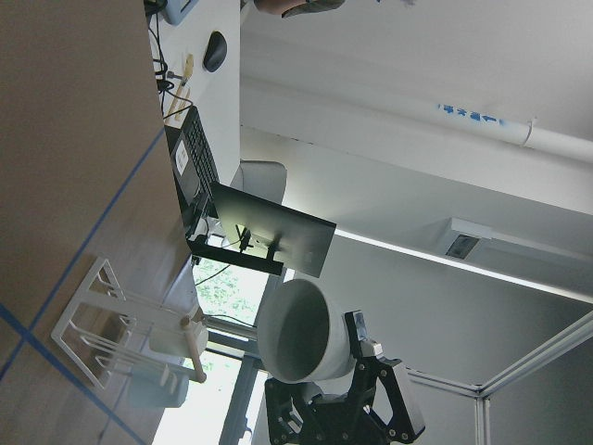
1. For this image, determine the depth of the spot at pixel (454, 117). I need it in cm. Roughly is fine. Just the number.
243
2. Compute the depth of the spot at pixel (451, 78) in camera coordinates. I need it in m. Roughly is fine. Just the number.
2.66
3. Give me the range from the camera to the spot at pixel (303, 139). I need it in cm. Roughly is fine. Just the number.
241
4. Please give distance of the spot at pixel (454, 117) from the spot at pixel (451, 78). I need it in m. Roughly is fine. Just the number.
0.38
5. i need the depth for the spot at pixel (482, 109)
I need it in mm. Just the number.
2758
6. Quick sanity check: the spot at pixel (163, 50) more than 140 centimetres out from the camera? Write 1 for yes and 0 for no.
0
